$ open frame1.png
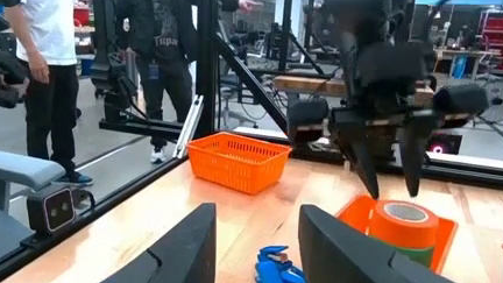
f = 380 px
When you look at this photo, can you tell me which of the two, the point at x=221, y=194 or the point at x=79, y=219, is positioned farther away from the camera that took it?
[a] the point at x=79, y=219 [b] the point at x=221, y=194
b
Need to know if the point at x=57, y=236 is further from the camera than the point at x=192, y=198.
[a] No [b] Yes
a
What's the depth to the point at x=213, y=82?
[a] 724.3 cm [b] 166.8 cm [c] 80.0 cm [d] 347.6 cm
c
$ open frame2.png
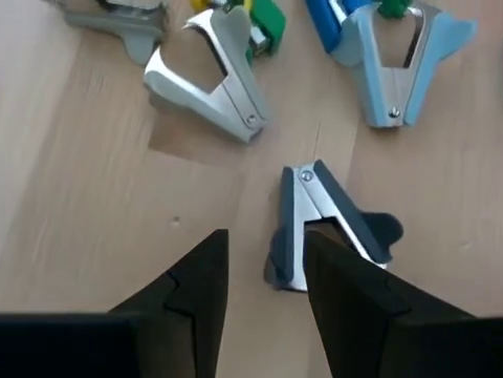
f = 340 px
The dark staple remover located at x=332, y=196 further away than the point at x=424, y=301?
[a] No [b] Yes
b
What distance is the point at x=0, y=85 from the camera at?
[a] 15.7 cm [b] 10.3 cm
a
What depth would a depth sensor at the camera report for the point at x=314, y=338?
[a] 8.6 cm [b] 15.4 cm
b
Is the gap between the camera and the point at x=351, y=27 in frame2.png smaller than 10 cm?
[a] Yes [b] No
b
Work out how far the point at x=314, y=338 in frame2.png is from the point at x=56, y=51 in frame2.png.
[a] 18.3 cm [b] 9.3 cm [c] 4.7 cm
a
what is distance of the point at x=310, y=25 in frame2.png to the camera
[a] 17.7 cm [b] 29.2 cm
a
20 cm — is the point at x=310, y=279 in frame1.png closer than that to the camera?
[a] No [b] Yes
b
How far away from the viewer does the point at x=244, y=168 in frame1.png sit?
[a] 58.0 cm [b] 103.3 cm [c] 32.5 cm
a
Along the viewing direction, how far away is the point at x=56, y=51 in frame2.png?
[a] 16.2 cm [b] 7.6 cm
a
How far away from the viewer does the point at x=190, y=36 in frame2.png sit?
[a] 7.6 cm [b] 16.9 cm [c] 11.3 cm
b
